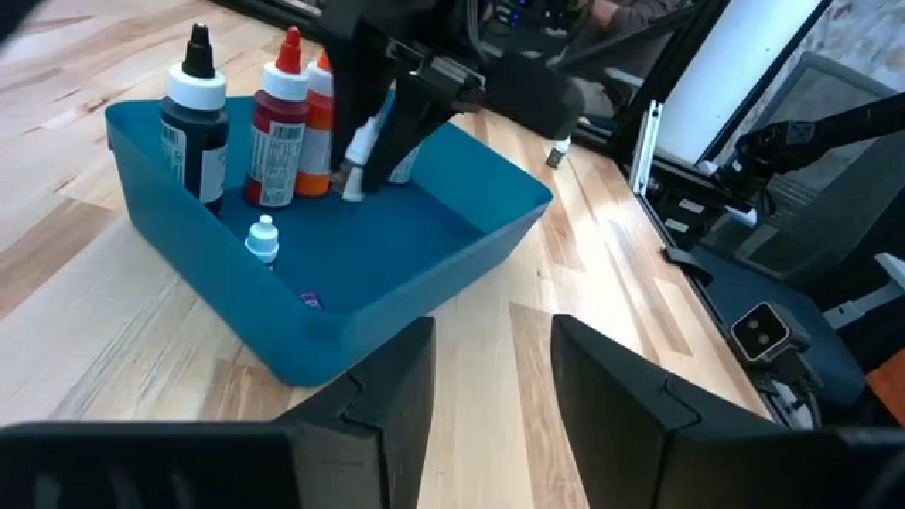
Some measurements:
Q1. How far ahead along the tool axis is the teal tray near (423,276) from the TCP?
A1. 0.130 m.

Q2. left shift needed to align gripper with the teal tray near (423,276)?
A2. Yes.

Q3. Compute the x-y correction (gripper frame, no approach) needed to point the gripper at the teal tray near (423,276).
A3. 0.028 m to the left and 0.037 m down.

